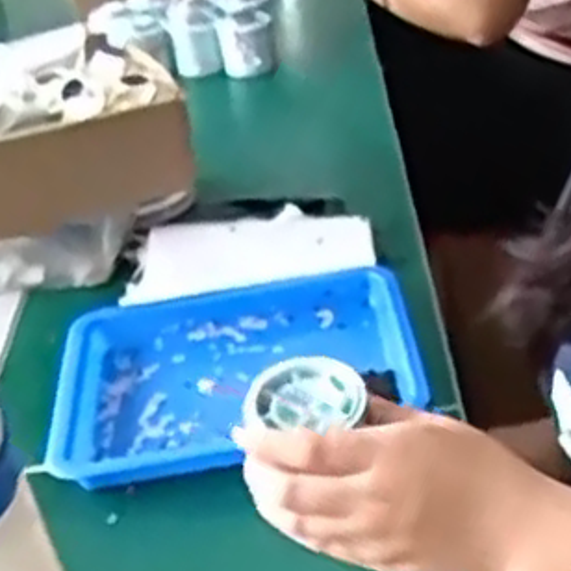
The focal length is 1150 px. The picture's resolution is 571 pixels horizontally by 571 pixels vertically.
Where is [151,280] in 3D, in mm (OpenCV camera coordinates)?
(-99, -4, 876)

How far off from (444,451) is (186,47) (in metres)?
0.866

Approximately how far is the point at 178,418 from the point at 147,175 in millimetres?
224

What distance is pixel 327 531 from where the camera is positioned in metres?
0.517

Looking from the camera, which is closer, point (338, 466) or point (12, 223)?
point (338, 466)

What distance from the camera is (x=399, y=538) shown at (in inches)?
19.98

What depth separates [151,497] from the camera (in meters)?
0.674

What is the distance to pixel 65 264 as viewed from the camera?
901 mm

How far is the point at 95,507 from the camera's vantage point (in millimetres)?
670

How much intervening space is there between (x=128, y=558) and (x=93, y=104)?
355 millimetres

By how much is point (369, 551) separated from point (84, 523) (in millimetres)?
201

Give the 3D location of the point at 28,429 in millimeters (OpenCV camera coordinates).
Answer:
(-177, 99, 834)

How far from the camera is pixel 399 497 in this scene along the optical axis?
50.0 centimetres

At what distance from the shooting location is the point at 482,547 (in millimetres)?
498

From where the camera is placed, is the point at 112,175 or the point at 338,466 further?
the point at 112,175

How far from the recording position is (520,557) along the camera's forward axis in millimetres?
495

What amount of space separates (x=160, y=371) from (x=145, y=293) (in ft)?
0.358

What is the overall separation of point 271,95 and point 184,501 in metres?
0.726

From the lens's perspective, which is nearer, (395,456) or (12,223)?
(395,456)

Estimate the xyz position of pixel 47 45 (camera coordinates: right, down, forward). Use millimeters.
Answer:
(-189, -192, 944)

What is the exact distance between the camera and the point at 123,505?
670mm
